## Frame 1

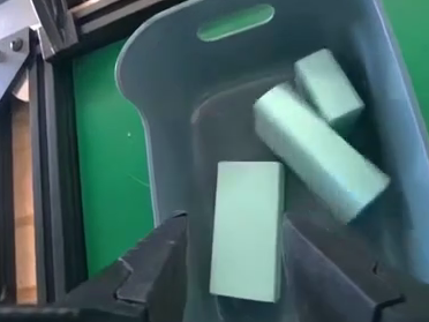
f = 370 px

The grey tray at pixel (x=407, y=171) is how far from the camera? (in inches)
approximately 5.1 inches
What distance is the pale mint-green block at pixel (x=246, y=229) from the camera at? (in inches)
approximately 6.3 inches
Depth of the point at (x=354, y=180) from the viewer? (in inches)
approximately 5.3 inches
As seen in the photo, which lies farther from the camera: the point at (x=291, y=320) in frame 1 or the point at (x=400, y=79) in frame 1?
the point at (x=291, y=320) in frame 1
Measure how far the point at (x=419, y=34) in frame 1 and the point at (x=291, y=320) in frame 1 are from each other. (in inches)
approximately 5.6 inches
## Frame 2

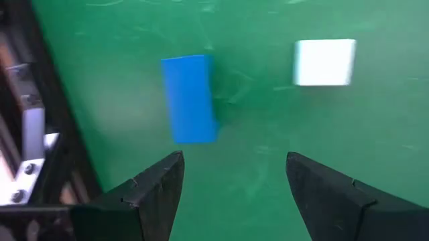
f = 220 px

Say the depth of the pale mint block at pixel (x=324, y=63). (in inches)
approximately 5.5 inches
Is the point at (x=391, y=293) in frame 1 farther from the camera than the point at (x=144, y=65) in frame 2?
no
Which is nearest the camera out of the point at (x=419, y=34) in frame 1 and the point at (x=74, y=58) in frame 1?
the point at (x=419, y=34) in frame 1
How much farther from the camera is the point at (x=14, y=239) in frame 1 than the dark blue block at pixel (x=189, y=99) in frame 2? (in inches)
2.9 inches
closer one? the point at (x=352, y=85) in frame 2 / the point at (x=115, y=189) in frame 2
the point at (x=115, y=189) in frame 2
